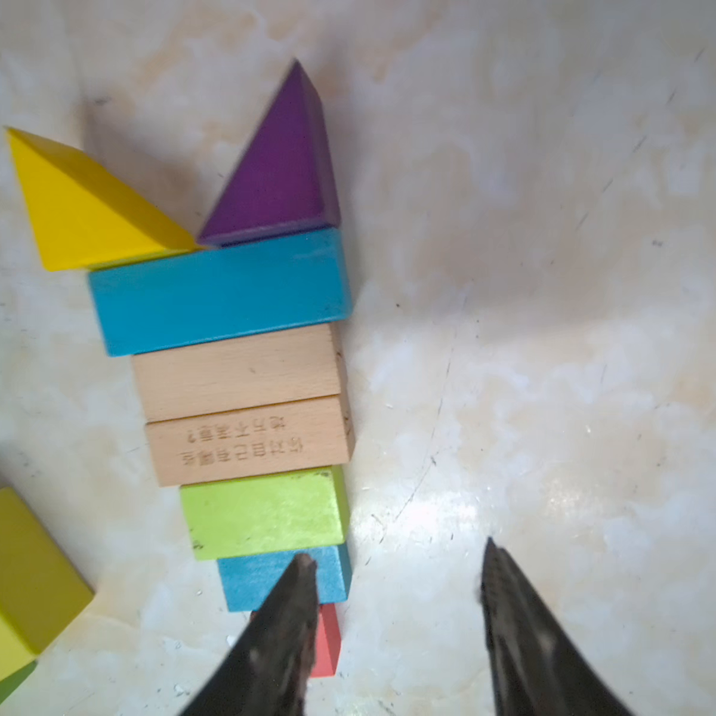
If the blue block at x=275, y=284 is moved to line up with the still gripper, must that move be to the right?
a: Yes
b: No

a: Yes

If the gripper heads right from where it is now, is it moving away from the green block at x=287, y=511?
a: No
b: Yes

b: Yes

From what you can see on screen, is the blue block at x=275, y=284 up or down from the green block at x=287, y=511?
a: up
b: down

a: up

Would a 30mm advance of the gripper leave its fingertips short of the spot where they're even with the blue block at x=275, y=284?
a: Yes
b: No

a: Yes

